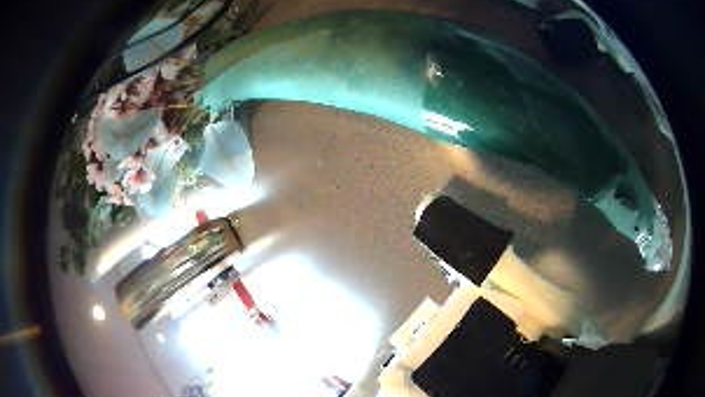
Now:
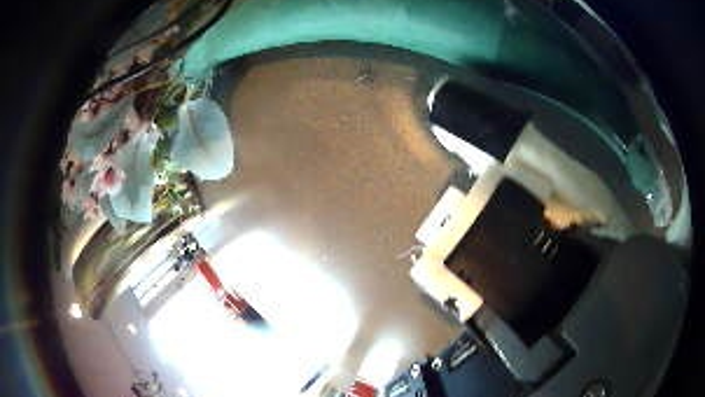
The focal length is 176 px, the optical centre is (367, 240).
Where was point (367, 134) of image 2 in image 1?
[339, 238]
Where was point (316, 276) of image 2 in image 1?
[327, 312]
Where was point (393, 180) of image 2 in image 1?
[357, 265]
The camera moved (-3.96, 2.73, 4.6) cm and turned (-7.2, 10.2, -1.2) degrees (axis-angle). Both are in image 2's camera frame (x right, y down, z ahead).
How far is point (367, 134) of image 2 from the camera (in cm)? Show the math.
Same point in image 1: (339, 238)
Lens distortion: too large to triangulate
Depth by eye ≈ 6.6 cm
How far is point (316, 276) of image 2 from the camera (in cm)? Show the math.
Same point in image 1: (327, 312)
Lens distortion: small
Without the rotation = (327, 312) rotated by (7.2, -10.2, 1.2) degrees = (293, 289)
Shift in x = 293 - 316 = -23 px
Pixels from centre = 293 - 367 = -74 px
Depth = (focal length × move right - pixels from centre × move ahead) / shift = (176 × (-3.96) - (-74) × 4.6) / (-23) = (-696.96 - (-340.4)) / (-23) = -356.56 / (-23) = 15.5 cm
